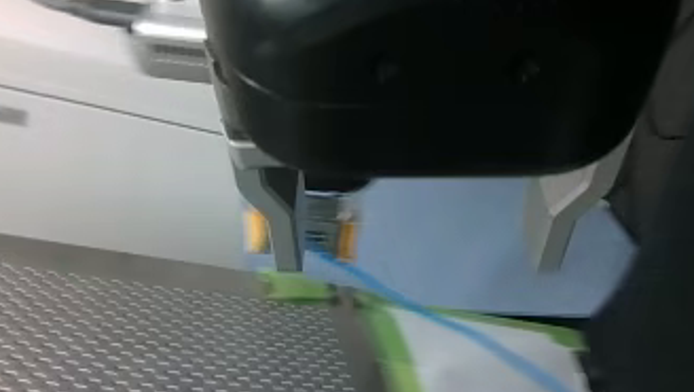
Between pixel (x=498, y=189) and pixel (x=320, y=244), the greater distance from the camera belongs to pixel (x=498, y=189).
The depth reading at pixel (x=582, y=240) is 104.3 centimetres.
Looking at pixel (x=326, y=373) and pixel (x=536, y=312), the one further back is pixel (x=536, y=312).
